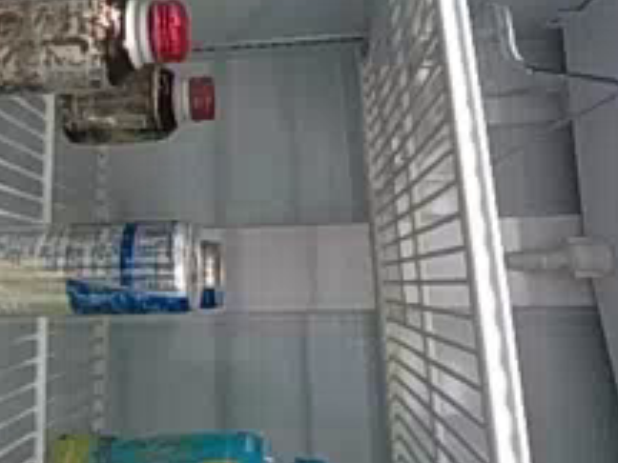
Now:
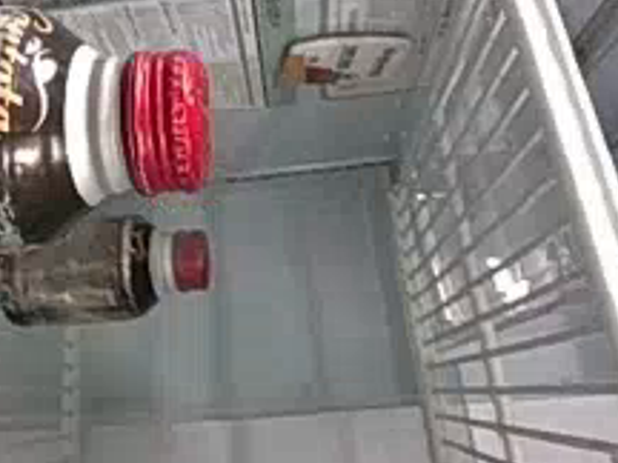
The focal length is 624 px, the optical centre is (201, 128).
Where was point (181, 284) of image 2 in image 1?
[194, 114]
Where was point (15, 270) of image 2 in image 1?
[73, 98]
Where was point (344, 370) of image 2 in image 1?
[314, 196]
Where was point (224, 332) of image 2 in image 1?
[223, 167]
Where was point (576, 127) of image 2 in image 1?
out of view
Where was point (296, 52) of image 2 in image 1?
out of view
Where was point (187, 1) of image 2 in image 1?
out of view
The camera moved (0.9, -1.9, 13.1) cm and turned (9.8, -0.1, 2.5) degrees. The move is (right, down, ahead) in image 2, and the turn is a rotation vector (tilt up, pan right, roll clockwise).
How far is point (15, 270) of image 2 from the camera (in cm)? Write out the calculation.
Same point in image 1: (73, 98)
Lens distortion: small
With the camera's turn undone = (73, 98) rotated by (-9.8, 0.1, -2.5) degrees = (74, 211)
Parallax in x = 74 - 15 = 59 px
Pixels from centre = 74 - 201 = -127 px
Depth = (focal length * move right - pixels from centre * move ahead) / parallax = (624 * 0.9 - (-127) * 13.1) / 59 = (561.6 - (-1663.7)) / 59 = 2225.3 / 59 = 37.7 cm
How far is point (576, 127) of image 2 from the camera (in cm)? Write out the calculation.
Same point in image 1: out of view, so can't triangulate
Depth by eye ~ 18.9 cm
